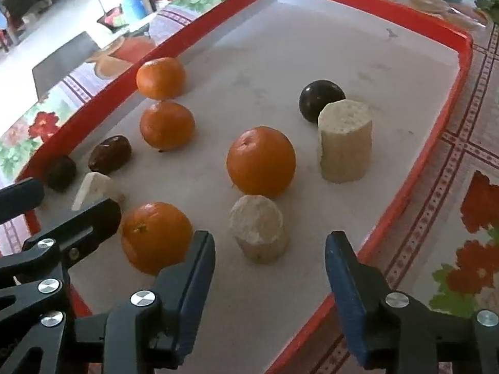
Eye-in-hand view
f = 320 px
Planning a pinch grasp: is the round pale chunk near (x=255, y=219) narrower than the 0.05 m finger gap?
yes
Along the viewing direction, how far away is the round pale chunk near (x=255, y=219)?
Depth: 0.138 m.
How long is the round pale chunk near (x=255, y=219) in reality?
It measures roughly 0.033 m.
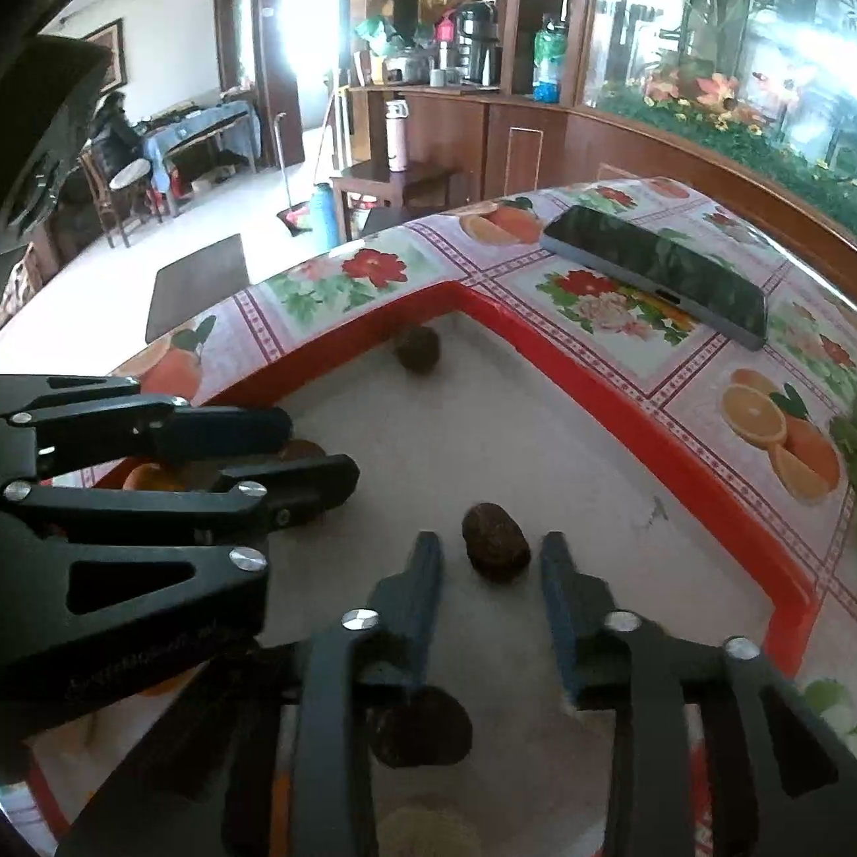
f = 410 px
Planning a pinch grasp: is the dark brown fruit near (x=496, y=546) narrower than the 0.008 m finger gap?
no
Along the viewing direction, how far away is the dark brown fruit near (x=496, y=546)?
Depth: 0.118 m.
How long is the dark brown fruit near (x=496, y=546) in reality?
It measures roughly 0.026 m.
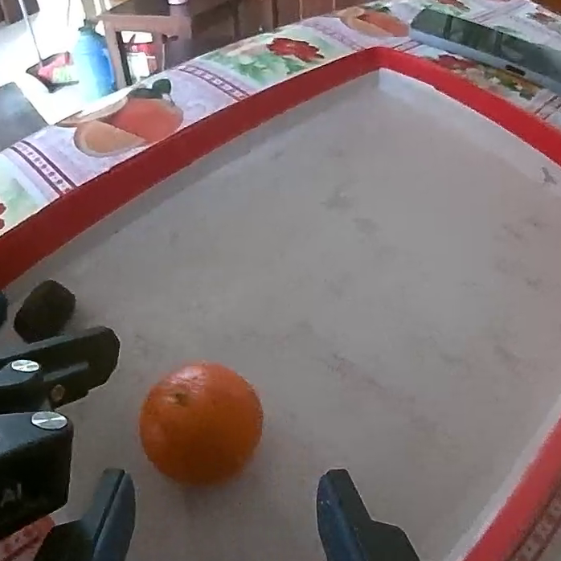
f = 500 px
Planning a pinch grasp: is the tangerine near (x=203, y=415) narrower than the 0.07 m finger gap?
yes
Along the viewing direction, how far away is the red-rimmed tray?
Depth: 0.191 m.
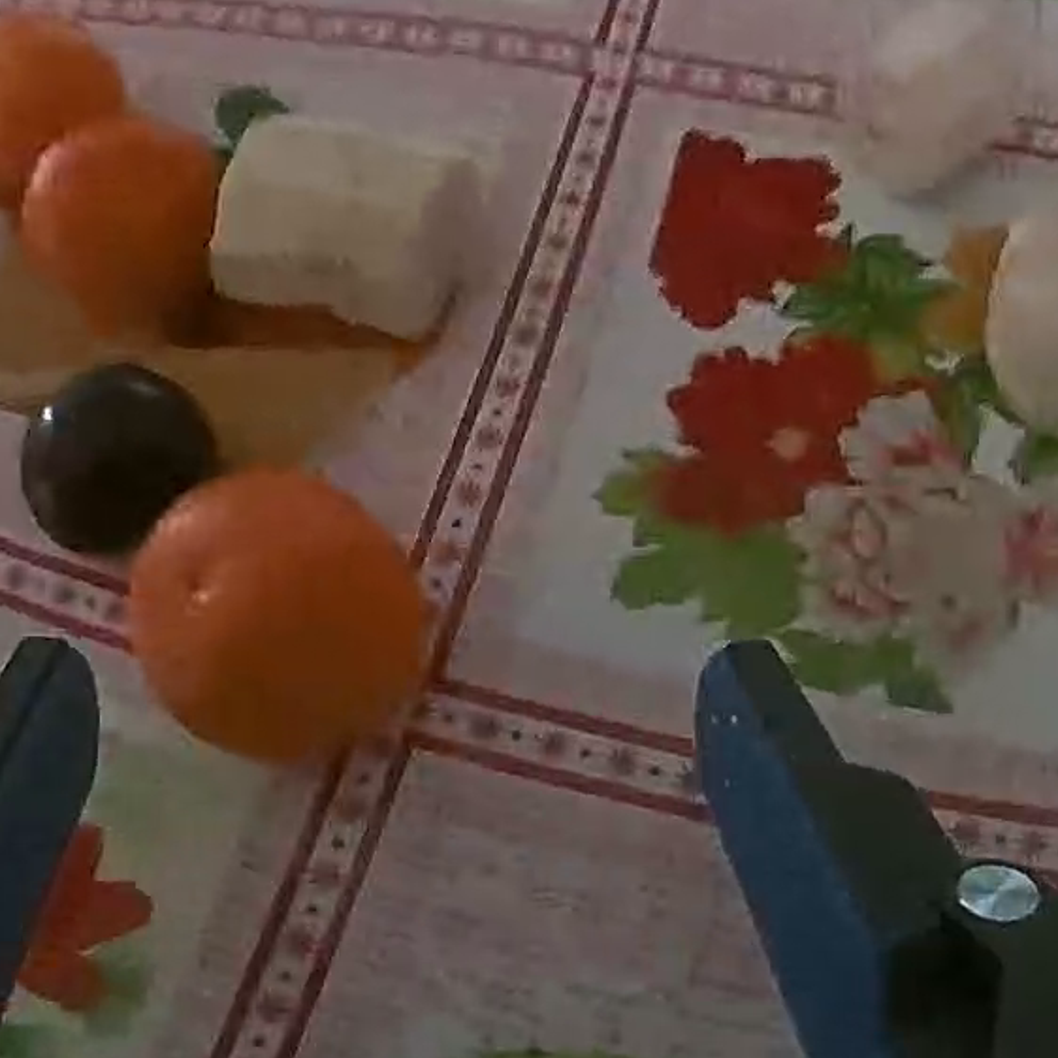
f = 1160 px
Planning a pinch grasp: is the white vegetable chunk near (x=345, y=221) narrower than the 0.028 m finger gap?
no
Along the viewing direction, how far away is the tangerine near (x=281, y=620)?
Depth: 0.127 m.
